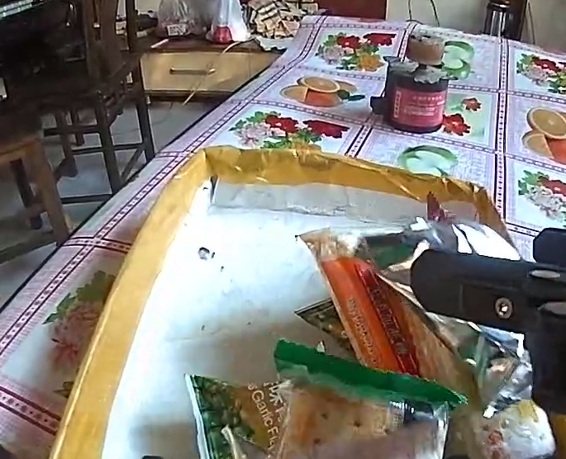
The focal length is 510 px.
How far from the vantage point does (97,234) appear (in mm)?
323

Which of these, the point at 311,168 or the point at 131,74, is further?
the point at 131,74

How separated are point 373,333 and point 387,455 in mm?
67

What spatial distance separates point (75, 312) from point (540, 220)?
0.318 m

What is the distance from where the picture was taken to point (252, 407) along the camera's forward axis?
7.14 inches

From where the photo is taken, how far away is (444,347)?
0.548 ft

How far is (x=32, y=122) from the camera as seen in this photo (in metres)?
1.345

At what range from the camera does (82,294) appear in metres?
0.274

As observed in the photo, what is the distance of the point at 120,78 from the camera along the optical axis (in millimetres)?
1575

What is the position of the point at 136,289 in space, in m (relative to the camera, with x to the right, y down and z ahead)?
(-0.067, 0.026, 0.225)

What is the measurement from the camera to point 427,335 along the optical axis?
0.172 m

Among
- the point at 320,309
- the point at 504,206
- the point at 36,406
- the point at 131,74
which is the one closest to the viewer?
the point at 36,406

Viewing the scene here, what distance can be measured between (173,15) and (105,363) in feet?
8.153

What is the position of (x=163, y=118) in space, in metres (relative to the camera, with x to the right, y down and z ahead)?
(-0.535, -0.516, 2.232)

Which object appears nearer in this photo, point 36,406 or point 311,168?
point 36,406

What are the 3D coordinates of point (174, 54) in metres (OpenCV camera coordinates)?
(-0.502, -0.841, 2.268)

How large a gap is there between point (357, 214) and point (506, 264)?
20.7 centimetres

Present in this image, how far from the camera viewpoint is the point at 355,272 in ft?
0.671

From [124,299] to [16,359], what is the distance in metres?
0.081

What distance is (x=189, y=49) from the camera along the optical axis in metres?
2.238

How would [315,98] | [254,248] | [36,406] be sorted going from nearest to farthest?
[36,406]
[254,248]
[315,98]

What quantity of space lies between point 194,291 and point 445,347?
15.0 cm

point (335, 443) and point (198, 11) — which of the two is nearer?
point (335, 443)
